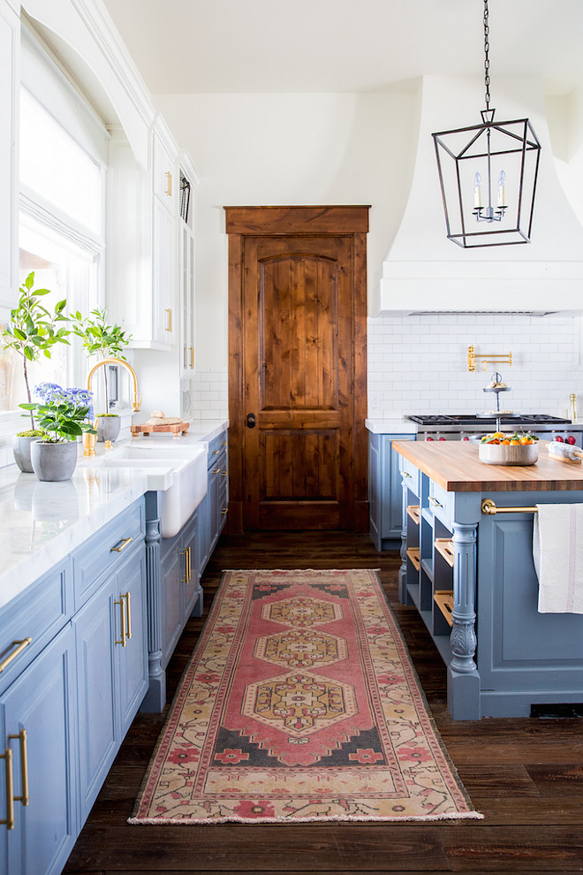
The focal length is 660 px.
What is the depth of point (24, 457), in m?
2.45
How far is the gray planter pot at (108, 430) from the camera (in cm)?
337.7
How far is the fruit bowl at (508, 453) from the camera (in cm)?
268.4
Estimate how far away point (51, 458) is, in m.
2.24
